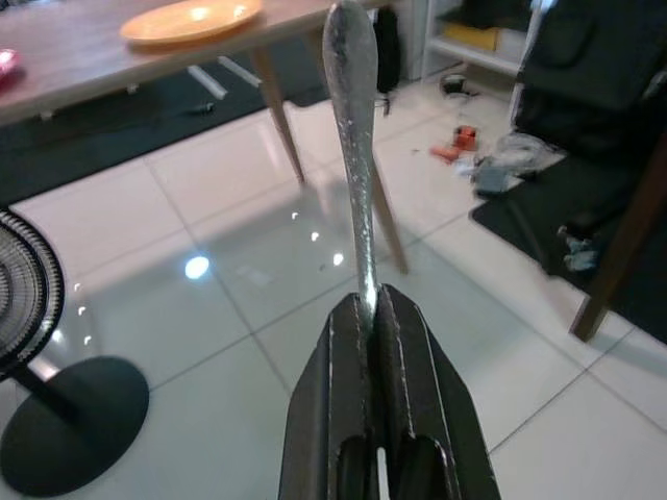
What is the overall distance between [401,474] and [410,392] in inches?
0.48

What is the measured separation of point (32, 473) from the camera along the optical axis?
2.691 ft

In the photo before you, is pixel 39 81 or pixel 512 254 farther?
pixel 512 254

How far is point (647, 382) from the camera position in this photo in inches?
32.12

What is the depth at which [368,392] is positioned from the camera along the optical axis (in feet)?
0.233

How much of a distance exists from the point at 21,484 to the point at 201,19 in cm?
91.4

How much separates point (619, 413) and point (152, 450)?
2.971 feet

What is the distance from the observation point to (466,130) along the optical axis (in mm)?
1466

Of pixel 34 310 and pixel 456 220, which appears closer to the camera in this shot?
pixel 34 310

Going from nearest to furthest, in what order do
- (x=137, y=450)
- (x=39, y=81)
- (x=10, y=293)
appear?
(x=39, y=81) < (x=10, y=293) < (x=137, y=450)

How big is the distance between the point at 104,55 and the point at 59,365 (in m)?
0.781

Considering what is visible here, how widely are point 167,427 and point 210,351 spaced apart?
0.184 m

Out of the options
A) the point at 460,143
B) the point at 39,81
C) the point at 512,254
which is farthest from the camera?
the point at 460,143

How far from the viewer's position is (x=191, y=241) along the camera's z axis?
50.70 inches

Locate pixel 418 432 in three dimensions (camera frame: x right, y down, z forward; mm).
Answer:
(12, 28, 64)

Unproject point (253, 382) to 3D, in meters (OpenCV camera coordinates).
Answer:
(-0.182, 0.293, 0.915)

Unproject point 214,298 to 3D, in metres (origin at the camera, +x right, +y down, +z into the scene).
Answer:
(-0.325, 0.132, 1.108)

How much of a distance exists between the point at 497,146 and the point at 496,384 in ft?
2.992

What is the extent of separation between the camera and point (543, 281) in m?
1.011

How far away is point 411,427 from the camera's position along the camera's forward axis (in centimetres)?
6.4

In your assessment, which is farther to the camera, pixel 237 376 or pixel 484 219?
pixel 484 219

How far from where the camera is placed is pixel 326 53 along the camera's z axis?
0.359ft

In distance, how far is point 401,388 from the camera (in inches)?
2.77
